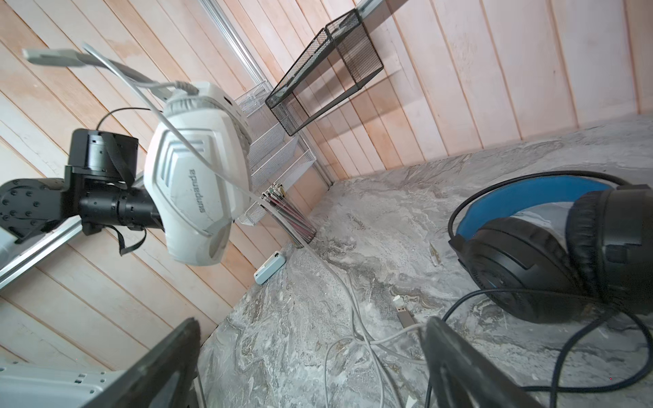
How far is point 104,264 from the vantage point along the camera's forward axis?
0.62m

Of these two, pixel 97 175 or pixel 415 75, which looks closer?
pixel 97 175

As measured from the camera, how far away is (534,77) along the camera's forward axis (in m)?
0.41

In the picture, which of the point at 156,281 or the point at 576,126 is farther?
the point at 156,281

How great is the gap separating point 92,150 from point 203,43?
2.087 ft

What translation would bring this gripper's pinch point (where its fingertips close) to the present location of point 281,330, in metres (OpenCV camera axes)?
(-0.061, 0.208, 0.387)

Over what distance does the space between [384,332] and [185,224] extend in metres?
0.30

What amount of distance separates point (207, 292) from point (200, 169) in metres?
0.66

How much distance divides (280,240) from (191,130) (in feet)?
2.34

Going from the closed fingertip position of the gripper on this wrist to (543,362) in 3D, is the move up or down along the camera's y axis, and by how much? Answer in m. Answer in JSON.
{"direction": "down", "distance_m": 0.095}

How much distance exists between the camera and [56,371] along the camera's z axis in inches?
13.53

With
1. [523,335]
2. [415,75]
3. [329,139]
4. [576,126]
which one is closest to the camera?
[523,335]

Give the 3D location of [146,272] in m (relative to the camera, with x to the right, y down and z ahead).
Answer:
(-0.475, 0.198, 0.664)

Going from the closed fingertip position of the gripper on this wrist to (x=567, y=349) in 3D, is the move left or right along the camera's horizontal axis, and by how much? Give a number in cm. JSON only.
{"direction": "right", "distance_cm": 20.2}

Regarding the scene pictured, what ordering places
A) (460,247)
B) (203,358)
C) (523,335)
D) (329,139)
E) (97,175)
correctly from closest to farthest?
(523,335)
(460,247)
(97,175)
(203,358)
(329,139)

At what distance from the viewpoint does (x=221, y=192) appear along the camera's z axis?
214mm

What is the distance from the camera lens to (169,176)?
20.6cm

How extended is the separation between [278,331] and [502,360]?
1.249ft

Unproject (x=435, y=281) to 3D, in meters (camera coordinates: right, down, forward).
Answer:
(0.190, 0.116, 0.347)

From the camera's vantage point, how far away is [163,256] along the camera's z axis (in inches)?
27.12

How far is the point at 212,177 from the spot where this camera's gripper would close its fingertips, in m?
0.16

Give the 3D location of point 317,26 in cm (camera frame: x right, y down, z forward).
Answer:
(2.1, -44.0, 61.6)

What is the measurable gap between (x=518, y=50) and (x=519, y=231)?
14.82 inches

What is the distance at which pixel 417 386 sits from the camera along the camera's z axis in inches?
10.41

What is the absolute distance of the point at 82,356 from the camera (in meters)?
0.58

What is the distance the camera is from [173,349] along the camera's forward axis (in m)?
0.07

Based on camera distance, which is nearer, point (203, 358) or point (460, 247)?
point (460, 247)
